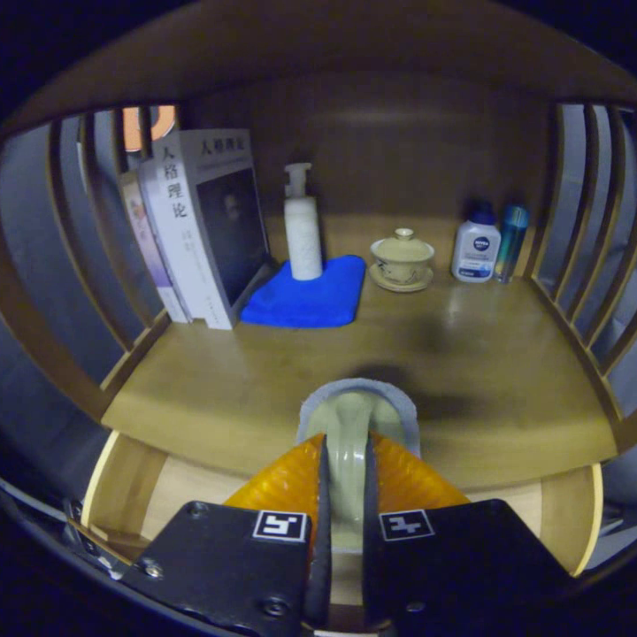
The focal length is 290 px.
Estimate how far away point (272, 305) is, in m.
0.32
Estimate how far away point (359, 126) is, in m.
0.27
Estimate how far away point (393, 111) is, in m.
0.25
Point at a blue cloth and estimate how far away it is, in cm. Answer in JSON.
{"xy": [289, 303], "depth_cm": 32.0}
